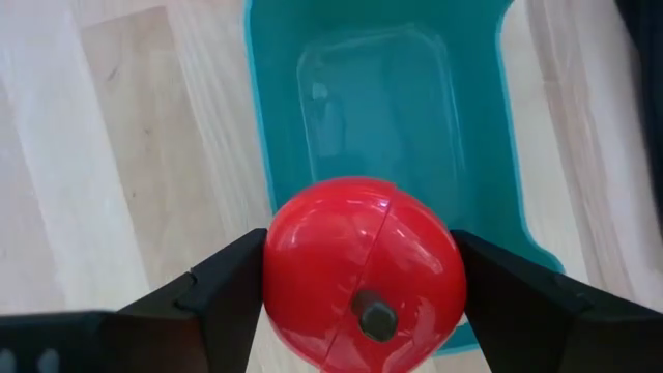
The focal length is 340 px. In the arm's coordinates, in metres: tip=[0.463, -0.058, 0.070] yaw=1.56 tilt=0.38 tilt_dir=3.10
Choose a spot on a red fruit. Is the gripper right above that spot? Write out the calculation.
Red fruit: at (362, 271)
Going straight down, the gripper lands at: (365, 248)
Gap right in the picture ≈ -0.004 m
Gap up in the picture ≈ -0.001 m
Picture right, in the arm's axes = (cos(yaw), sin(yaw)) = (cos(1.56), sin(1.56)) = (0.011, 1.000)
Picture up, in the arm's axes = (-sin(yaw), cos(yaw)) = (-1.000, 0.011)
Move = gap right × picture right + gap up × picture up = -0.004 × (0.011, 1.000) + (-0.001) × (-1.000, 0.011) = (0.001, -0.004) m
New position = tip + move = (0.463, -0.058) + (0.001, -0.004) = (0.464, -0.062) m
Distance to move = √(0.001² + (-0.004)²) = 0.004 m
Lined up (within 0.02 m)? 0.004 < 0.02, so yes
